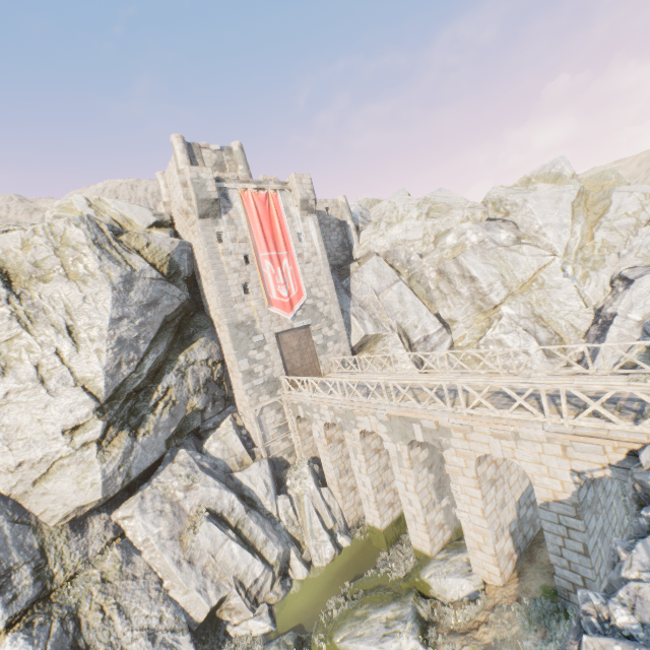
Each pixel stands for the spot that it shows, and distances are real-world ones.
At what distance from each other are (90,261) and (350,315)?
17483 millimetres

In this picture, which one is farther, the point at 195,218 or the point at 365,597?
the point at 195,218

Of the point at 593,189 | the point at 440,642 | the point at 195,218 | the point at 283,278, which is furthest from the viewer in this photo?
the point at 593,189

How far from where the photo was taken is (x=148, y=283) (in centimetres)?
1803

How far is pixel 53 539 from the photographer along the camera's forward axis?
13859 mm

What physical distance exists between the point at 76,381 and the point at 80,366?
2.29 feet

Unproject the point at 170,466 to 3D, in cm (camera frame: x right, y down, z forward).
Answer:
(-809, 740, 1697)

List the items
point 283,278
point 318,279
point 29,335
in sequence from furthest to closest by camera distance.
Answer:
1. point 318,279
2. point 283,278
3. point 29,335

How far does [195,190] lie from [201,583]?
20.0m

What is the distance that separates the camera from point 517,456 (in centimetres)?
1029

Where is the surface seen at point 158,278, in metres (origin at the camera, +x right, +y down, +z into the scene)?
(-9.52, -2.65, 18.64)

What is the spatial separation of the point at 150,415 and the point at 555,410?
17479mm

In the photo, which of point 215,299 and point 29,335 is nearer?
point 29,335

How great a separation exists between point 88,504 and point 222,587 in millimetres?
7105

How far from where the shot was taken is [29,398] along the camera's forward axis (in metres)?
14.2

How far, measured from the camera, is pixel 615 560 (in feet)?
17.4

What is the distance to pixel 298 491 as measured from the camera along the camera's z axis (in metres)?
19.3

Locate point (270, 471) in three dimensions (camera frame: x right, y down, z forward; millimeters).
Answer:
(-3224, 8707, 19281)

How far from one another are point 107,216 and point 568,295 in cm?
3171

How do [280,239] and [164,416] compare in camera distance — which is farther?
[280,239]

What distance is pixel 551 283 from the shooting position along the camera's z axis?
24344mm

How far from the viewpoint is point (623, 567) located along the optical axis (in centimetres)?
484

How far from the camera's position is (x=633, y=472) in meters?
7.03
